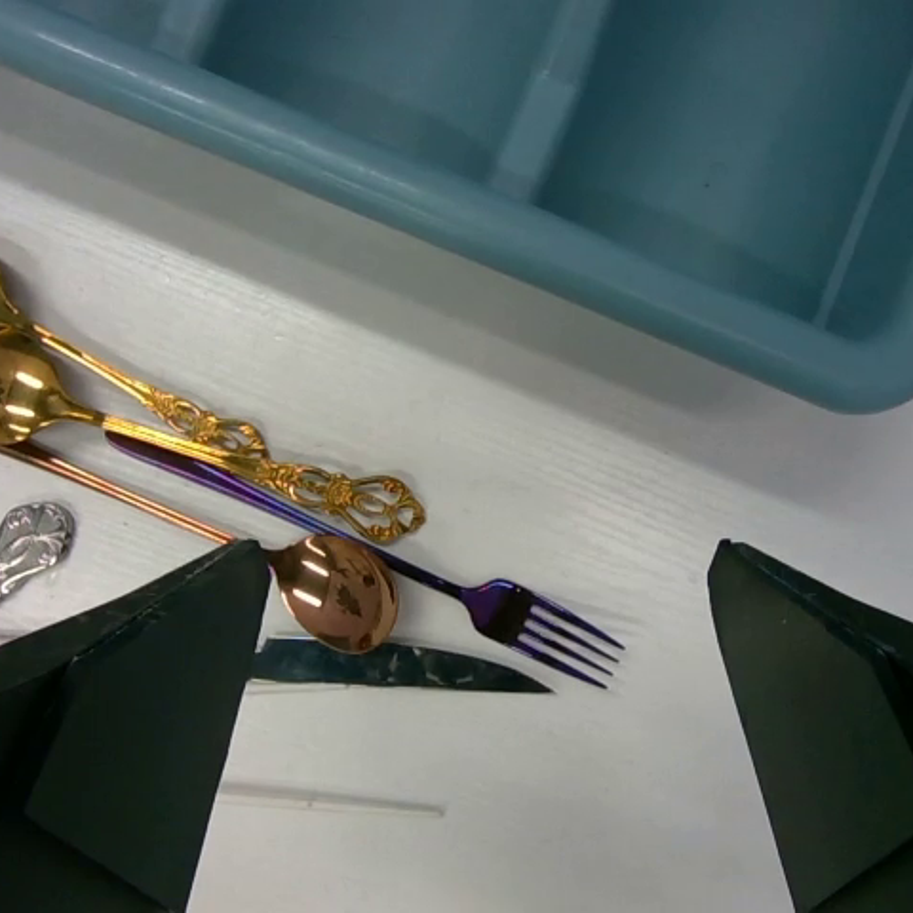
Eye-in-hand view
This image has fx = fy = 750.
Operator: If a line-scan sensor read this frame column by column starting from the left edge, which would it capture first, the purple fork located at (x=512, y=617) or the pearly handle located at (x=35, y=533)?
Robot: the pearly handle
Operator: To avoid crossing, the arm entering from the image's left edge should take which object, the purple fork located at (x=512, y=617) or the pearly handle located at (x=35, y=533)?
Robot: the pearly handle
